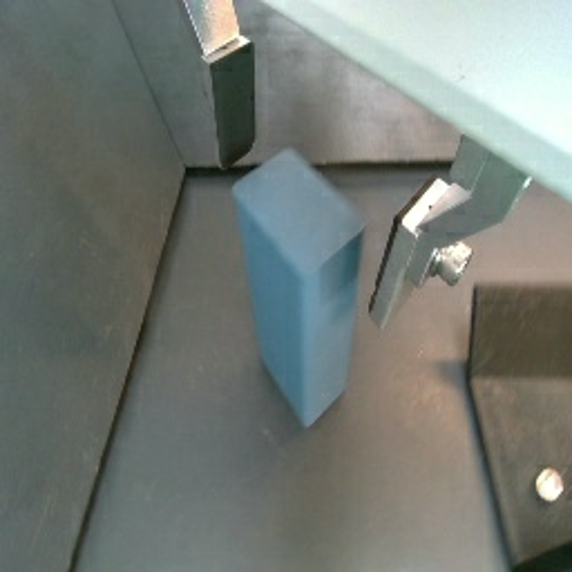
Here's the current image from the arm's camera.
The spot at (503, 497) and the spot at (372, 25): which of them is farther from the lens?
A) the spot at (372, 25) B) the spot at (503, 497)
B
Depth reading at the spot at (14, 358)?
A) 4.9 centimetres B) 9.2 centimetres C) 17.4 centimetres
C
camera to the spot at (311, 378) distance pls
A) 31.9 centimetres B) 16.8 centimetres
B
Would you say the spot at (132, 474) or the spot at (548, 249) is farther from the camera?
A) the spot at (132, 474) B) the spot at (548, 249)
B
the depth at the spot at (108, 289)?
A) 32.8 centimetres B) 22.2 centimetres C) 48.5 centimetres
B
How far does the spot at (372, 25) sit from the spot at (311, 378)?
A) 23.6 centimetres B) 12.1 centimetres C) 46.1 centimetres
B
